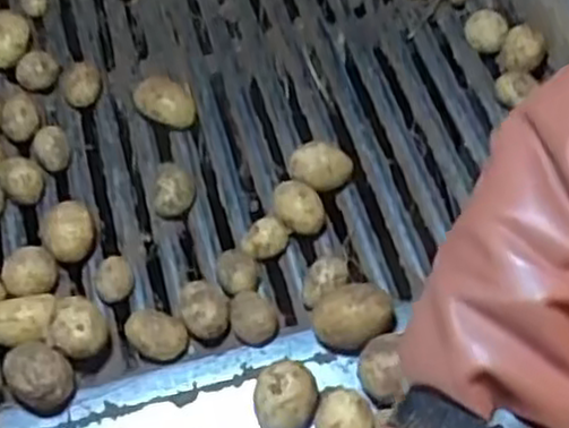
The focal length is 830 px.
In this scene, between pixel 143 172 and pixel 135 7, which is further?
pixel 135 7

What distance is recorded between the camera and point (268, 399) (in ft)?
1.826

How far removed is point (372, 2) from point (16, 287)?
0.431 meters

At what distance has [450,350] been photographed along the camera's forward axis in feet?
1.092

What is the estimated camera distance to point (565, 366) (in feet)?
1.045

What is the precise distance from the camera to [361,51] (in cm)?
80.9

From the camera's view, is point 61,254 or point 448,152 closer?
point 61,254

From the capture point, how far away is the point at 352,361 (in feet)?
1.984

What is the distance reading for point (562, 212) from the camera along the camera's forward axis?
32.5cm

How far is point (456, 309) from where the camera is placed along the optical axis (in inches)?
13.09

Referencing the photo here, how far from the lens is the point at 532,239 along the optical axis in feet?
1.078

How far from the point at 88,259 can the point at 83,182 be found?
0.353ft

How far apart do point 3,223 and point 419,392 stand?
0.458 meters

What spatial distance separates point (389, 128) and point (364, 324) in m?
0.245

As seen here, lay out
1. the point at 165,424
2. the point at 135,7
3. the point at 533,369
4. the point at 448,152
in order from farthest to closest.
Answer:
1. the point at 135,7
2. the point at 448,152
3. the point at 165,424
4. the point at 533,369

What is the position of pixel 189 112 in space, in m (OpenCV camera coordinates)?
(-0.085, -0.090, 0.747)

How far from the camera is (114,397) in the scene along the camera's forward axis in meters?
0.593

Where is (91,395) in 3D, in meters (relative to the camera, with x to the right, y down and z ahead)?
(-0.140, 0.131, 0.591)

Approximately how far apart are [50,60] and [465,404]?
0.566 metres

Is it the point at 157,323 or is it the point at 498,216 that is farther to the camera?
the point at 157,323

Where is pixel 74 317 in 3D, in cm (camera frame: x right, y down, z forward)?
(-14.8, 7.3, 57.8)

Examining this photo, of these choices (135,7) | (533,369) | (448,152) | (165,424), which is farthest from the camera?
(135,7)

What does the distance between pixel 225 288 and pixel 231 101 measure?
0.227 metres
